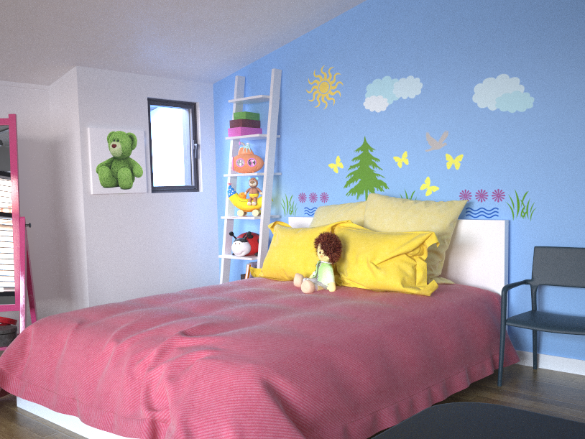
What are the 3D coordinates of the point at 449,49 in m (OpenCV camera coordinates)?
(0.90, -0.98, 3.76)

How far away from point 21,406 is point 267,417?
158cm

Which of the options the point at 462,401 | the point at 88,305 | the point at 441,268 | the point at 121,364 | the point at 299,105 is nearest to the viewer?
the point at 121,364

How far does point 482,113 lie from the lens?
3656mm

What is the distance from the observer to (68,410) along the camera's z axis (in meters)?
2.53

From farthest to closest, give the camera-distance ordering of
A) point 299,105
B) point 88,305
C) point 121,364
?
point 299,105 > point 88,305 > point 121,364

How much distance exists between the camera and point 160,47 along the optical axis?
4.13 meters

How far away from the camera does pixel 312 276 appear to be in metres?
3.54

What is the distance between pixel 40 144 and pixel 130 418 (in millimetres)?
2704

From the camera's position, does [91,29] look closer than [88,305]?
Yes

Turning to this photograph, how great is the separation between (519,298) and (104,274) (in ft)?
8.69

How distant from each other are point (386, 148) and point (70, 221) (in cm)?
217

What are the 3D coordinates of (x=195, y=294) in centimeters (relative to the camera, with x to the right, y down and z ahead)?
(-52, 40, 337)

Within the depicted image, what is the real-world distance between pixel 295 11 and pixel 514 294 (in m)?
2.15

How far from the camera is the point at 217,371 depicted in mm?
2113

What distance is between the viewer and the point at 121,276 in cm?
441

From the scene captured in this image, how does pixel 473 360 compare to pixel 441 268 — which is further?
pixel 441 268

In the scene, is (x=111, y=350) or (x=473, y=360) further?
(x=473, y=360)

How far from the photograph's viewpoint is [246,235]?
179 inches

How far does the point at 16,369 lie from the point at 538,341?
269 centimetres

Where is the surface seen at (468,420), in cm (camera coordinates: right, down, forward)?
(20, 23, 72)

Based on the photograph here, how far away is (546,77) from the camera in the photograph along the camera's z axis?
342cm

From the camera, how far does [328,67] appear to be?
170 inches
